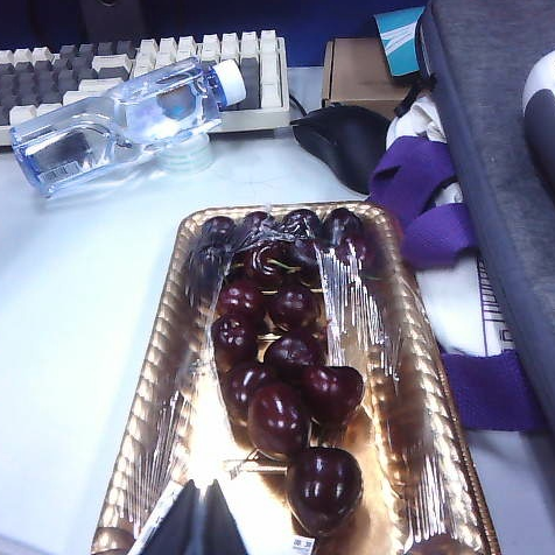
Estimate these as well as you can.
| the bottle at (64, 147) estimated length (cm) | 18.2 |
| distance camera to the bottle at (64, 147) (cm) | 40.4 |
